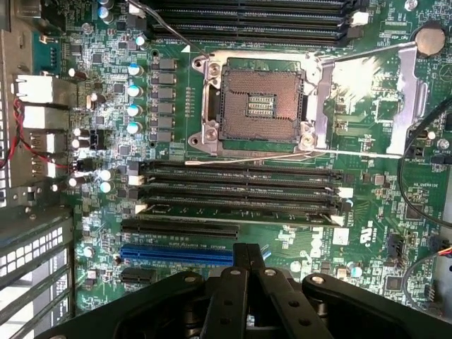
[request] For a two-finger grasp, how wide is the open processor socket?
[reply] 5.8 cm
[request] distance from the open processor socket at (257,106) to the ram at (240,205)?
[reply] 7.5 cm
